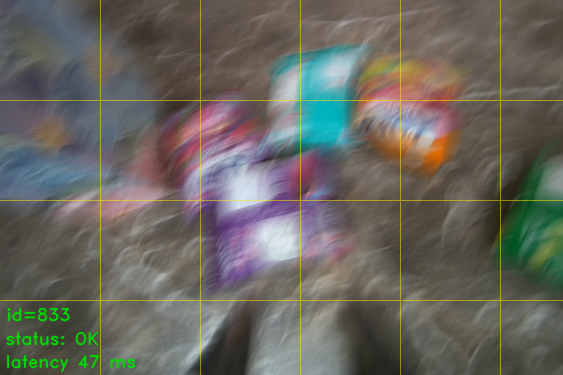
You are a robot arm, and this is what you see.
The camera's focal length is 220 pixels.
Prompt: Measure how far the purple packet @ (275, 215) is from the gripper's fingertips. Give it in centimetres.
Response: 16.8

